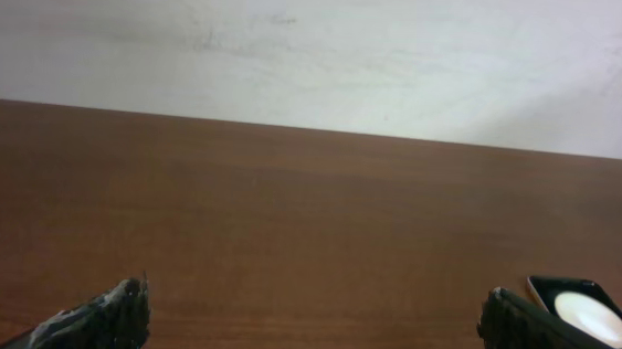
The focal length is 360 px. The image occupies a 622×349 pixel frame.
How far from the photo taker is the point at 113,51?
576 millimetres

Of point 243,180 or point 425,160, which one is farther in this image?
point 425,160

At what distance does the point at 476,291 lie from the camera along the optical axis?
0.339 metres

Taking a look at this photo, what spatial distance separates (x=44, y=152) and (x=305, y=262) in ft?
1.294

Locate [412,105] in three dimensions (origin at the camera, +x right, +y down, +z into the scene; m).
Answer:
(0.173, -0.117, 0.606)

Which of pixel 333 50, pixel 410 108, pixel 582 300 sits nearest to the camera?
pixel 582 300

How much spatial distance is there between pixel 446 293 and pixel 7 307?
36.9 centimetres

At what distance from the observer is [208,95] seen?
60.7 cm

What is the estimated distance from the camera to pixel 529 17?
0.531 m

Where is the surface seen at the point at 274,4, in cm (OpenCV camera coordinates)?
(-5.4, -25.2, 53.6)

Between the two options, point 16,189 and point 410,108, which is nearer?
point 16,189

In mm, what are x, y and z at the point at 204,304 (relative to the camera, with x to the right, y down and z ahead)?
(-89, 109, 302)

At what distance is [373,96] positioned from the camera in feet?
1.968

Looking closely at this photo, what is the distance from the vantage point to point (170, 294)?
1.008ft

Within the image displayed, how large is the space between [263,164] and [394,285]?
262 millimetres

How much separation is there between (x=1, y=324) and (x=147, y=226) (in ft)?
0.445

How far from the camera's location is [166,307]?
0.971 ft

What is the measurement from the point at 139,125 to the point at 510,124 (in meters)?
0.629

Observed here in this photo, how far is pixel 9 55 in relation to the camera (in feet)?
1.916

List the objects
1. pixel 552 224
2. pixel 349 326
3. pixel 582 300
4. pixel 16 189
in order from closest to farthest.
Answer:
pixel 349 326
pixel 582 300
pixel 16 189
pixel 552 224

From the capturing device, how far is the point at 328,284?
1.086ft

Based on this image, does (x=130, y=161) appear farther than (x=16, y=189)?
Yes

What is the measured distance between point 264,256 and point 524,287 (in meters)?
0.260
